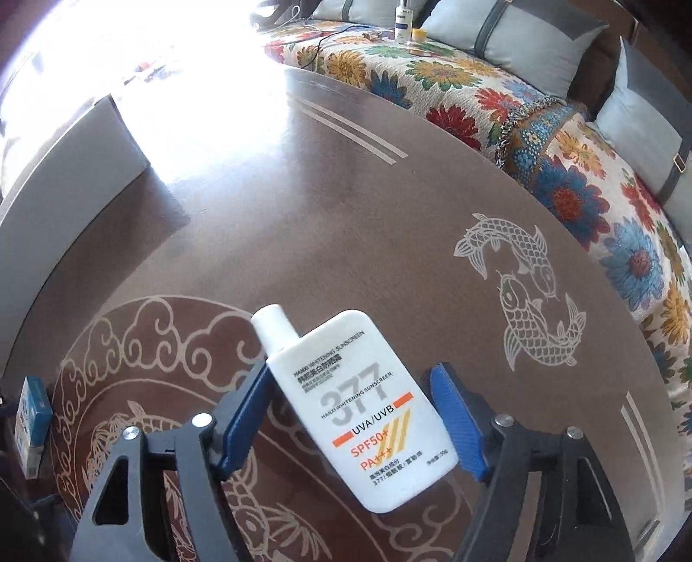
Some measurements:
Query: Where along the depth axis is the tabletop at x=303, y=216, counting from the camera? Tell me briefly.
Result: I'd estimate 15.4 cm.
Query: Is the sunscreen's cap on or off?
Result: on
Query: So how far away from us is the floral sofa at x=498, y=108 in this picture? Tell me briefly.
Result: Close to 34.3 cm.
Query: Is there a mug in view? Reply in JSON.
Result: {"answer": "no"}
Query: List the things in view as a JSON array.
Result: ["sunscreen bottle", "brown table with fish designs", "sofa with floral cover", "grey cushions", "small blue and white box", "white panel", "white bottle in the background", "gripper jaws with blue pads"]
